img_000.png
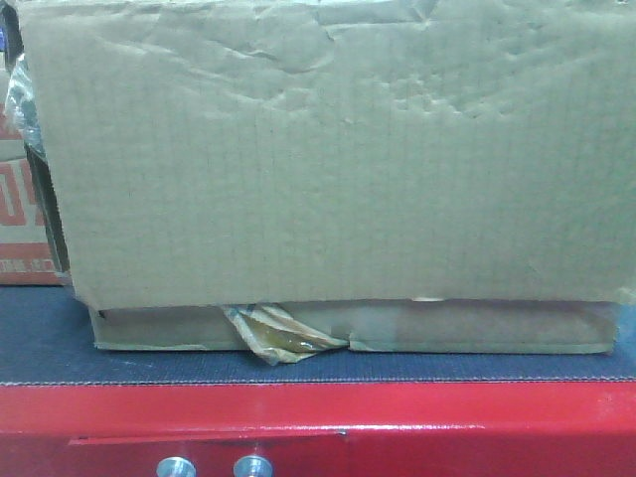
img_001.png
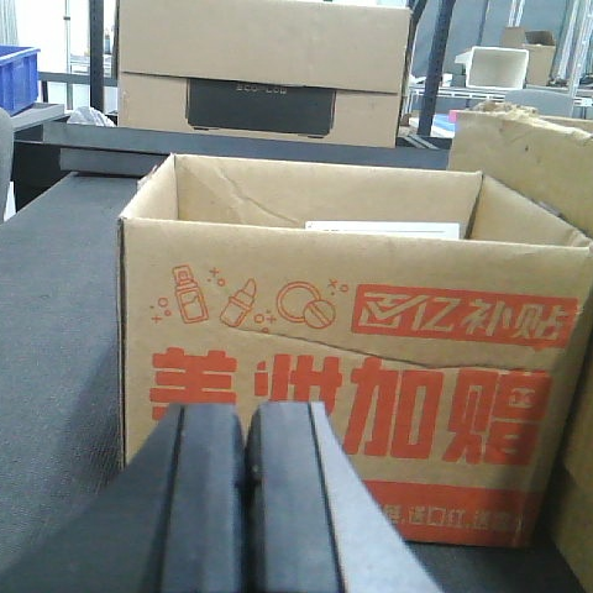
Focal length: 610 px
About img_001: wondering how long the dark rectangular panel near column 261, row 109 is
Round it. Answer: 9 inches
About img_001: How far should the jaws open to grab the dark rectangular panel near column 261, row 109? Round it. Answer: 3 inches
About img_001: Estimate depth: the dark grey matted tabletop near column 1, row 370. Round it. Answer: 17 inches
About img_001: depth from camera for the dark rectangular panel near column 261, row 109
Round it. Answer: 38 inches
